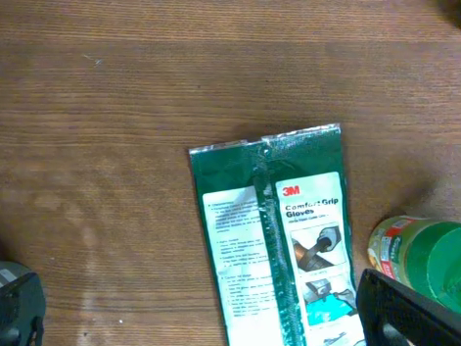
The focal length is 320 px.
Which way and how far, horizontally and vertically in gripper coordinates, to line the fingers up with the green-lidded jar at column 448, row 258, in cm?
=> You'd move 17.9 cm right and 8.1 cm down.
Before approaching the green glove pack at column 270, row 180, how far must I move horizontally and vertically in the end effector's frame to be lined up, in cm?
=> Go 6.4 cm right and 6.3 cm down.
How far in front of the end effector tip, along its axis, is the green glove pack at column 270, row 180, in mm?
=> Around 197 mm to go.
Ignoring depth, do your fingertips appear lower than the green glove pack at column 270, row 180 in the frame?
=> Yes.
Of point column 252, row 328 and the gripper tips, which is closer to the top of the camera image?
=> The gripper tips are closer to the top edge than point column 252, row 328.
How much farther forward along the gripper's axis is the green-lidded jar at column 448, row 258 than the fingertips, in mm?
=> Around 108 mm forward.
